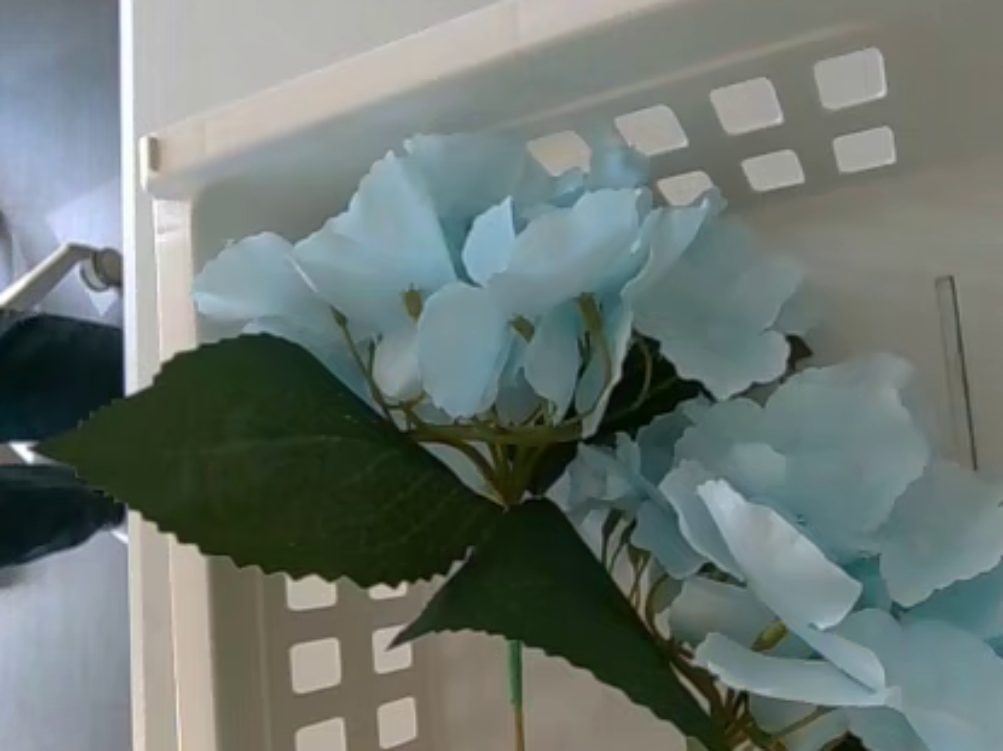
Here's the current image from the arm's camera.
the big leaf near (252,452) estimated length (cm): 8.0
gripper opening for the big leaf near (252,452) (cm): 5.1
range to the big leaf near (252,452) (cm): 22.1
